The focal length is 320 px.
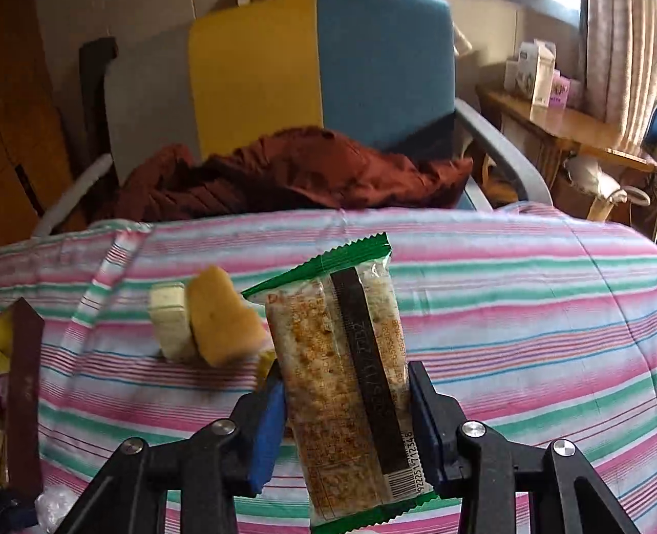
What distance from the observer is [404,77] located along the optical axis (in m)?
0.732

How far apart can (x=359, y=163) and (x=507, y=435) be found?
455 mm

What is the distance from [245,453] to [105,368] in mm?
287

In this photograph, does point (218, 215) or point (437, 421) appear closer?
point (437, 421)

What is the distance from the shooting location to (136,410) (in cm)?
22.6

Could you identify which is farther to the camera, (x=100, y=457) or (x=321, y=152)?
(x=321, y=152)

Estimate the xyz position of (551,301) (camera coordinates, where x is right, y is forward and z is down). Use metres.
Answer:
(0.238, 0.274, 0.034)

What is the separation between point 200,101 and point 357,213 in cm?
71.0

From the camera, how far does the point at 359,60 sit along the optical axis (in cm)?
71.7

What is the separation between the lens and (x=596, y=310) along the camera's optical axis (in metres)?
0.256

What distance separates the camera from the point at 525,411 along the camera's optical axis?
0.200 m

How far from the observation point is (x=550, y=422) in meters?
0.188

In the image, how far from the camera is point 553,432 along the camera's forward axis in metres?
0.180

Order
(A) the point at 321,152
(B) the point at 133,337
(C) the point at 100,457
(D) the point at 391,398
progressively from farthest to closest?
(A) the point at 321,152, (B) the point at 133,337, (C) the point at 100,457, (D) the point at 391,398

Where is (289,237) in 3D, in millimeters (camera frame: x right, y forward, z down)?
(-47, 377, -35)

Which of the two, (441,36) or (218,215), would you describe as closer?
(218,215)

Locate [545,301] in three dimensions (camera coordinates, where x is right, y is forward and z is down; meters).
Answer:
(0.230, 0.276, 0.034)

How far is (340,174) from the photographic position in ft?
1.642

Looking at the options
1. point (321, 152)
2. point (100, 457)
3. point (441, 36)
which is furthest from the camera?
point (441, 36)

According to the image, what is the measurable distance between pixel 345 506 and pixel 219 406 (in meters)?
0.178

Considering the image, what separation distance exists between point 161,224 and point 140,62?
75.6 cm

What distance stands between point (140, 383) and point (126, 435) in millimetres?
54

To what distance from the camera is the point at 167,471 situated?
6.0 cm
